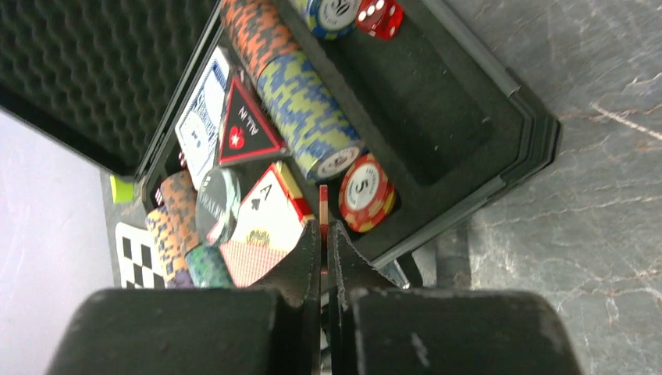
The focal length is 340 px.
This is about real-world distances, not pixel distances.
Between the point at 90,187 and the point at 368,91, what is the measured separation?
653mm

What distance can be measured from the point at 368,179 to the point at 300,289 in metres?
0.110

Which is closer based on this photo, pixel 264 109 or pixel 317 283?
pixel 317 283

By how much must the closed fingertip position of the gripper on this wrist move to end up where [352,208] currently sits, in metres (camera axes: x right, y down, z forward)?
(0.014, -0.006, 0.033)

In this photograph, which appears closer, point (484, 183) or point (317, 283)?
point (317, 283)

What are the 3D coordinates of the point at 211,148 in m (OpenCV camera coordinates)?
(-0.089, -0.031, 0.254)

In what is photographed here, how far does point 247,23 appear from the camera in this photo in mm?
203

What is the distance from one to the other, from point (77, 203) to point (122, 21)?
486 millimetres

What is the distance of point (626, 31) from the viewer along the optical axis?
14.8 centimetres

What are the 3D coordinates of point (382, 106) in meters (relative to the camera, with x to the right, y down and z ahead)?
(0.030, -0.046, 0.188)

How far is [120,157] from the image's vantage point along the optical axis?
36.4cm

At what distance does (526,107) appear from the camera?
0.409 feet

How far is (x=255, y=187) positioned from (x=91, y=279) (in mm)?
606

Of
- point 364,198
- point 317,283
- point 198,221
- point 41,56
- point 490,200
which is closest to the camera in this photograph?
point 317,283

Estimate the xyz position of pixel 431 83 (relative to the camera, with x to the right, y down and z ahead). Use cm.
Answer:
(5.2, -5.3, 17.2)

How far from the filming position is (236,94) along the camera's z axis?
0.706 ft

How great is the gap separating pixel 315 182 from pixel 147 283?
0.438m

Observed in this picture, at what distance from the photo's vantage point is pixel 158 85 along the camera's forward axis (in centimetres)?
30.6

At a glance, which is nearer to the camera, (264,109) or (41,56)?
(264,109)

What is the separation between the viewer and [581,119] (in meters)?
0.160

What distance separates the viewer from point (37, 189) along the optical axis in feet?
1.904

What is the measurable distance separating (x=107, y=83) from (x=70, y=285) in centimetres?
48.2

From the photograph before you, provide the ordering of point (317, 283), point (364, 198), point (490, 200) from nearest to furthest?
1. point (317, 283)
2. point (490, 200)
3. point (364, 198)

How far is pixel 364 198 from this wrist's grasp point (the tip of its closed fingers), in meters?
0.037

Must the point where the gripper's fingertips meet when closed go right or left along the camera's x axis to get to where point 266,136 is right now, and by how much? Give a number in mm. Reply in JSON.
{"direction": "left", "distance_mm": 37}

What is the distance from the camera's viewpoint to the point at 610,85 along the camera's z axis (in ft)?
0.500

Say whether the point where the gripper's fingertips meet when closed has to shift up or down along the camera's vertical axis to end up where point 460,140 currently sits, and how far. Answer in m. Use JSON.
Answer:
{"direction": "up", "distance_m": 0.040}
